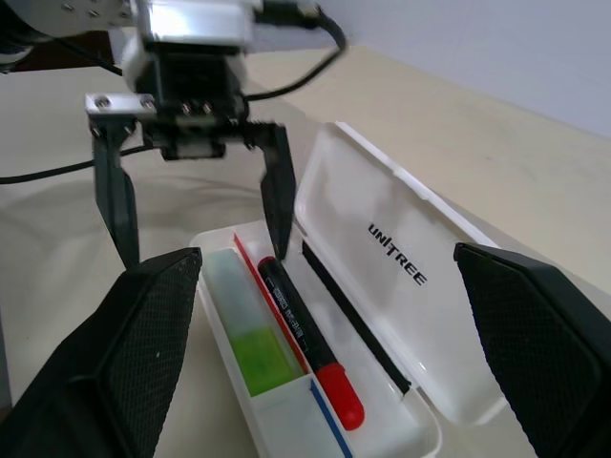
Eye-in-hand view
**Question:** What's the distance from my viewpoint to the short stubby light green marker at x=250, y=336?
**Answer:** about 23.5 cm

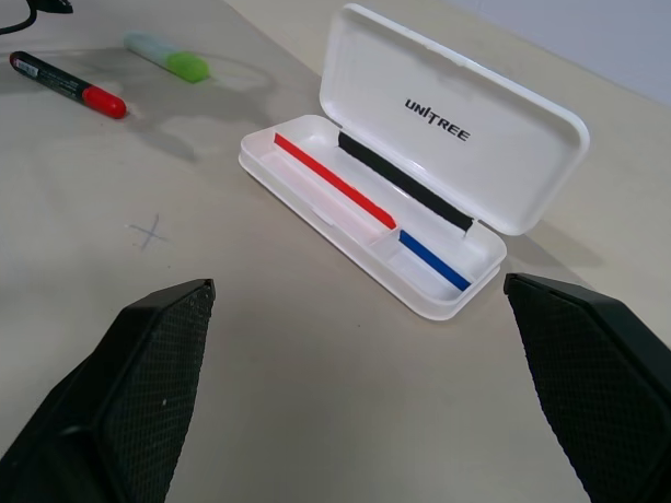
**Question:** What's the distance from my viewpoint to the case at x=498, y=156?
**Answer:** about 29.2 cm

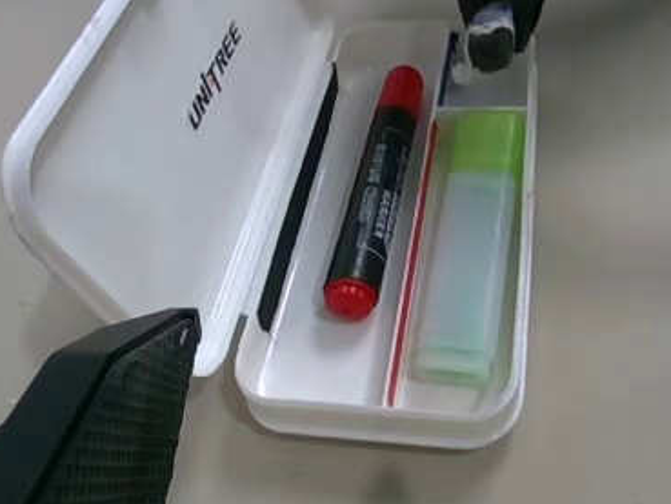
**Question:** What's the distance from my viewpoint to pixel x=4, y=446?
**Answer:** about 6.7 cm

